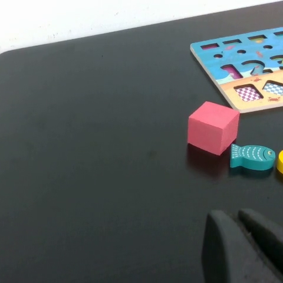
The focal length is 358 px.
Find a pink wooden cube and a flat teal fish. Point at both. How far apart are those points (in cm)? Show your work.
Pink wooden cube: at (212, 127), depth ≈ 31.2 cm
Flat teal fish: at (252, 158), depth ≈ 30.0 cm
Gap in the image plane ≈ 3.9 cm
Depth gap = 31.2 − 30.0 = 1.2 cm
Straight-line distance = √(gap in the image plane² + depth gap²) = √(3.9² + 1.2²) = 4.1 cm
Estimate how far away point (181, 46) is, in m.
0.502
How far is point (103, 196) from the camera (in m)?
0.302
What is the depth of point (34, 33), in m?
0.575
